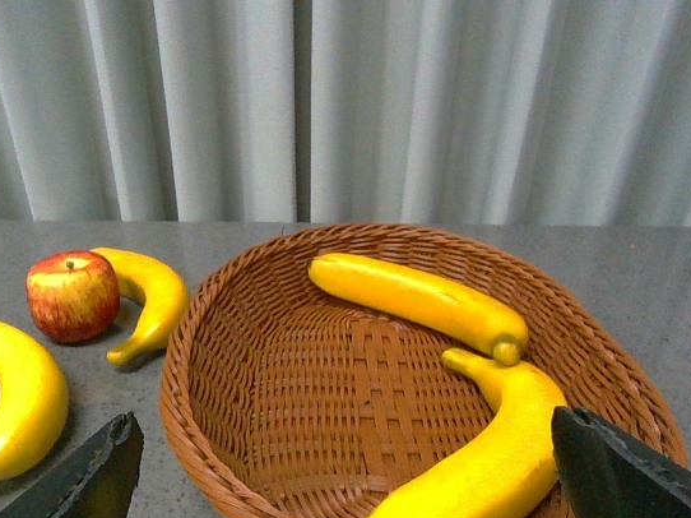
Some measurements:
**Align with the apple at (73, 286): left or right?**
left

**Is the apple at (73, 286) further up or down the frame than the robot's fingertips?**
up

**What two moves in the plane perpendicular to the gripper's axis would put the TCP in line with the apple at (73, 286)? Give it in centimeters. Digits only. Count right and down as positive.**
-17.1, 10.3

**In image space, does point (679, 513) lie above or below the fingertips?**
below

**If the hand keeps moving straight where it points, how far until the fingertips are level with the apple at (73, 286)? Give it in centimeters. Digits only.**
26.1

